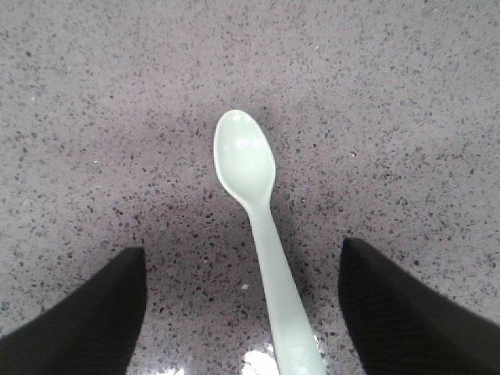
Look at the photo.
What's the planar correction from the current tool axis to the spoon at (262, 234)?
It's 0.5 in right and 1.7 in down in the gripper's frame.
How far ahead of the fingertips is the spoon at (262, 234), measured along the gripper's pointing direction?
About 3.6 in along the axis.
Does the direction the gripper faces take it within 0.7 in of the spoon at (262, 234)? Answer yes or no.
no
